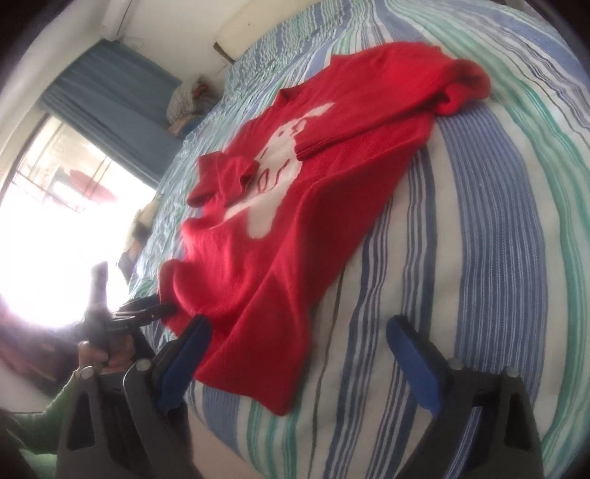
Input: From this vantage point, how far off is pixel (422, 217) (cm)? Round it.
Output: The depth is 11 cm.
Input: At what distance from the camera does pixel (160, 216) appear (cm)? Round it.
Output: Looks like 67 cm.
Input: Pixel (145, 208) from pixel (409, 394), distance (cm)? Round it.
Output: Roughly 106 cm in a straight line.
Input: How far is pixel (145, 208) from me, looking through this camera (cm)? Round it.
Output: It's roughly 82 cm from the lens.
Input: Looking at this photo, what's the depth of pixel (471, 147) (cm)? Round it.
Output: The depth is 11 cm.
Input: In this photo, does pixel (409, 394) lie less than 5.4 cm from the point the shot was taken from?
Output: no
